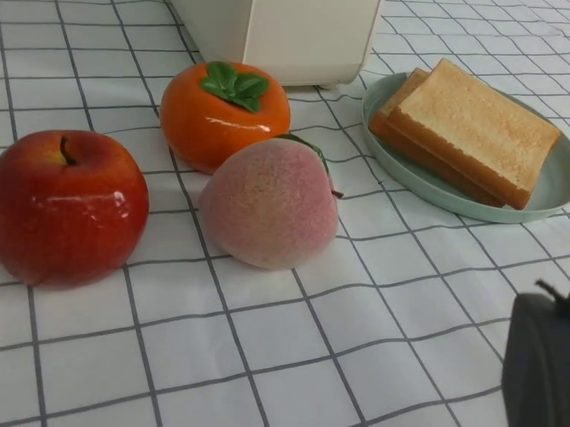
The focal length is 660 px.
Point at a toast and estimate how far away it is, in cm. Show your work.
Location: (454, 116)
Edges: (411, 92), (540, 170)
Size in pixels = sqrt((540 - 411)**2 + (170 - 92)**2) = 151 px
Actual size ~ 10.8 cm
Distance from the camera = focal length * actual size / size in pixels = 660 * 10.8 / 151 = 47.2 cm
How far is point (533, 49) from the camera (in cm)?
75.0
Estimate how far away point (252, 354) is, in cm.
34.0
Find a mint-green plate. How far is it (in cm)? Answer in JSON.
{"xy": [561, 180], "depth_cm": 51.6}
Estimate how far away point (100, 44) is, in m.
0.53
